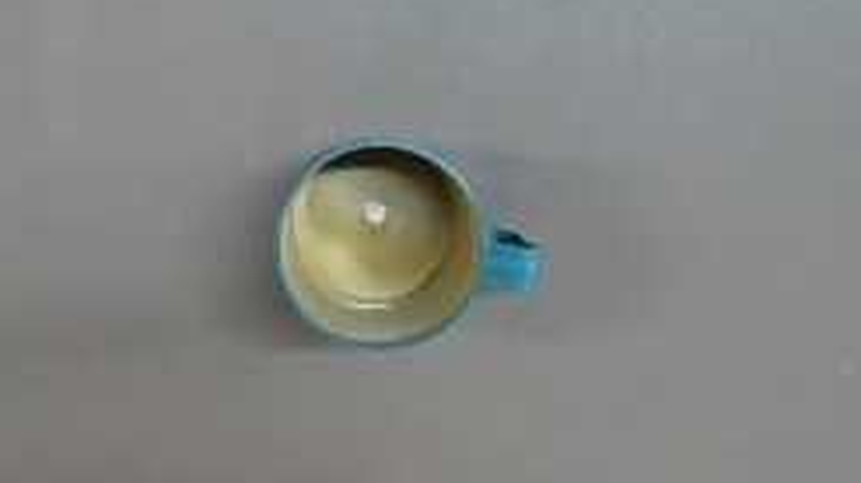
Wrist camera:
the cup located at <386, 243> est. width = 9 centimeters.
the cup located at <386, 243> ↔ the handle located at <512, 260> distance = 6 centimeters.
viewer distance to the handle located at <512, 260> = 60 centimeters.
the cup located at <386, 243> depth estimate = 62 centimeters.
